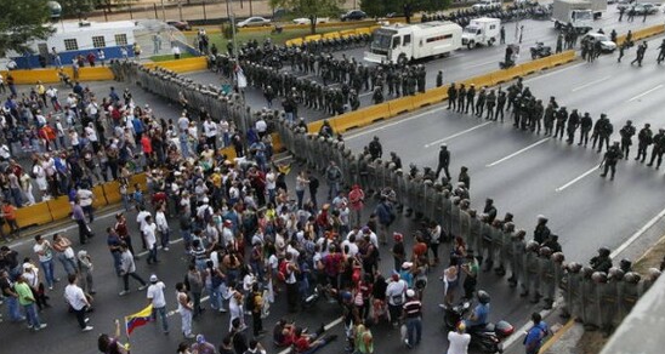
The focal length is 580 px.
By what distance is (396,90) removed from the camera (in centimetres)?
3015

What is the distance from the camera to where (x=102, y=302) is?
14.2 metres

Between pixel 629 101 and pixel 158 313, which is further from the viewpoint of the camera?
pixel 629 101

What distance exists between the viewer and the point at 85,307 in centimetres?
1331

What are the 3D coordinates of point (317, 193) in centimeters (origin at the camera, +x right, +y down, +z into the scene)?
(-51, 55, 1969)

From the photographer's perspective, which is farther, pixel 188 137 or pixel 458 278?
pixel 188 137

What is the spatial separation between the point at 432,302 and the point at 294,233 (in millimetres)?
3745

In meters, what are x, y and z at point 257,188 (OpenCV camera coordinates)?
(-2.32, 0.36, 18.16)

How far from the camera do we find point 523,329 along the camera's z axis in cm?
1257

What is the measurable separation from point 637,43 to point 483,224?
120 ft

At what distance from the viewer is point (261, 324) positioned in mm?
12734

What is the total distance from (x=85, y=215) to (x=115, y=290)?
449cm

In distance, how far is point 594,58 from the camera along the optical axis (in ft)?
125

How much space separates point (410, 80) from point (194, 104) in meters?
10.6

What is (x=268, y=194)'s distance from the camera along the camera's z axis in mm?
18155

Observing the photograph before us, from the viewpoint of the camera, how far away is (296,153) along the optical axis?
2225 cm

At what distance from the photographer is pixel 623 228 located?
16704 millimetres

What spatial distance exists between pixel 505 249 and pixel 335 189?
643cm

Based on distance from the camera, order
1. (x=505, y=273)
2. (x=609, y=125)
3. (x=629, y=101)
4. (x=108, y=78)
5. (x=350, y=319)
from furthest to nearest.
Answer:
(x=108, y=78)
(x=629, y=101)
(x=609, y=125)
(x=505, y=273)
(x=350, y=319)

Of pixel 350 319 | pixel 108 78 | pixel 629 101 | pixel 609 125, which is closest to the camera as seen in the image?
pixel 350 319

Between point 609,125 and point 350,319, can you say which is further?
point 609,125

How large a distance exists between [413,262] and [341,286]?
5.70 feet

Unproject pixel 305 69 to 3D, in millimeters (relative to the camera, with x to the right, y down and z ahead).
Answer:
(-1682, -6628, 35911)
